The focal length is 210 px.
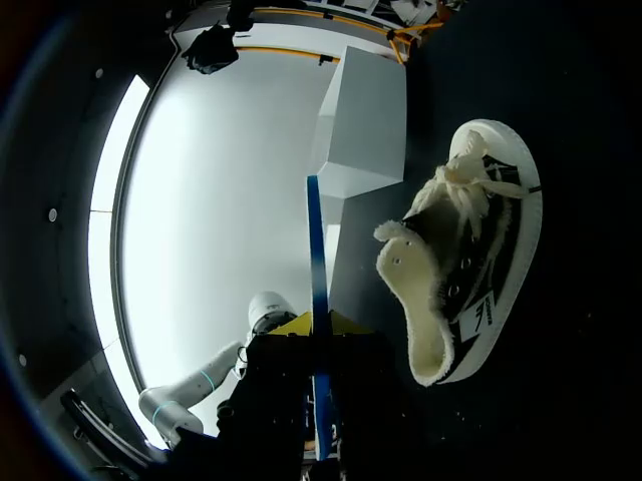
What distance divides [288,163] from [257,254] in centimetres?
71.6

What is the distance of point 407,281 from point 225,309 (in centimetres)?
170.8

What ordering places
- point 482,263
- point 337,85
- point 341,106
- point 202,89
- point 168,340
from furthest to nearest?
point 168,340, point 202,89, point 337,85, point 341,106, point 482,263

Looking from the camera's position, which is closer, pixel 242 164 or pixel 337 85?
pixel 337 85

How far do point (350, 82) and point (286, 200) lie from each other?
1267 millimetres

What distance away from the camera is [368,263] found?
45.6 centimetres

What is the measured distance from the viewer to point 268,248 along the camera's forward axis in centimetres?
155.7

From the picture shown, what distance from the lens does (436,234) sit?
0.114 metres

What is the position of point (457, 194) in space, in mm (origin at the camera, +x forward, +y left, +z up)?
(119, -91, 29)

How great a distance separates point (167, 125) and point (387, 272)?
2101 mm

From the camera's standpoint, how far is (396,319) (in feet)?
1.009

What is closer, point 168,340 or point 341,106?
point 341,106

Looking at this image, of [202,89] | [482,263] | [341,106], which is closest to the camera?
[482,263]

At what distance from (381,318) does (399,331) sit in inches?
2.61

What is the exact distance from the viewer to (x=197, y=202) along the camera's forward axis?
4.705 ft

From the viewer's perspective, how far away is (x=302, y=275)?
1622mm

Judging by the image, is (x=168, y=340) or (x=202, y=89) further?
(x=168, y=340)

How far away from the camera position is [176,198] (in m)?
1.401

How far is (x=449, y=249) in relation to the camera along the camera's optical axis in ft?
0.356

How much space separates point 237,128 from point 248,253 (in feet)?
3.228

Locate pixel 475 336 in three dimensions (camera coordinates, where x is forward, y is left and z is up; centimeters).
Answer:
(11.8, -11.9, -7.6)

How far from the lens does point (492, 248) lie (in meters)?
0.108

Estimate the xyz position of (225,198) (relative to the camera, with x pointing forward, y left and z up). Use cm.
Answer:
(146.6, 73.0, 29.6)
